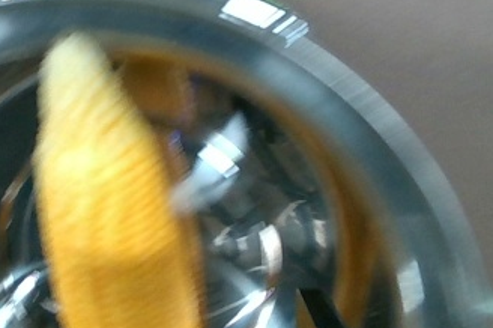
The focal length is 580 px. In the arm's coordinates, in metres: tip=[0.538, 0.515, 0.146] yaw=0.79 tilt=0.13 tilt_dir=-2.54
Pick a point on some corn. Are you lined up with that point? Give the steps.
Corn: at (120, 258)
Going straight down, the gripper lands at: (147, 251)
Gap right in the image ≈ -0.009 m
Gap up in the image ≈ -0.002 m
Image right, in the arm's axes = (cos(yaw), sin(yaw)) = (cos(0.79), sin(0.79)) = (0.704, 0.710)
Image up, in the arm's axes = (-sin(yaw), cos(yaw)) = (-0.710, 0.704)
Move = gap right × image right + gap up × image up = -0.009 × (0.704, 0.710) + (-0.002) × (-0.710, 0.704) = (-0.005, -0.008) m
Goal = tip + move = (0.538, 0.515) + (-0.005, -0.008) = (0.533, 0.507) m
Length of the move = √((-0.005)² + (-0.008)²) = 0.009 m
Lined up (within 0.02 m)? 0.009 < 0.02, so yes
